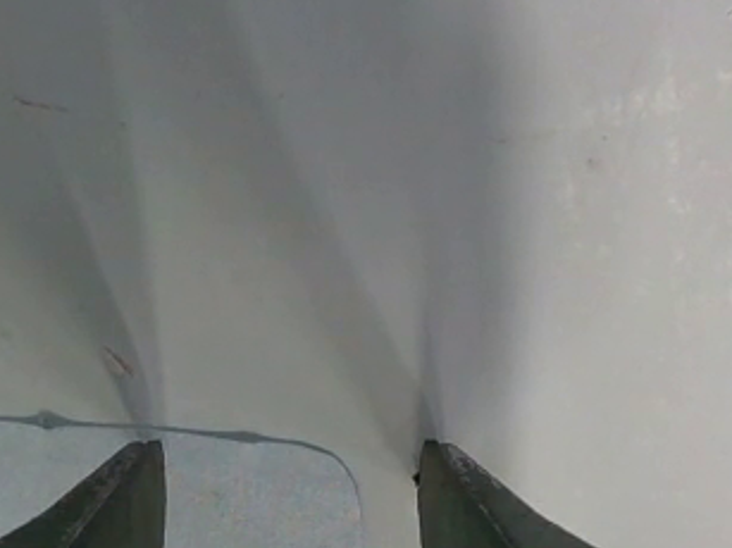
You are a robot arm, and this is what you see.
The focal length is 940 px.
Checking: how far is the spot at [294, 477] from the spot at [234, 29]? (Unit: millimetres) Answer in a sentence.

As the crow flies, the spot at [294, 477] to the spot at [234, 29] is 73 millimeters.

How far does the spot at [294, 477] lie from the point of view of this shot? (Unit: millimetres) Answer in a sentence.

The distance between the lens and the spot at [294, 477] is 155 millimeters.

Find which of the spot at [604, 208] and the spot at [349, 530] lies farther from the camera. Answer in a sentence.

Of the spot at [604, 208] and the spot at [349, 530], the one sitting further away is the spot at [349, 530].

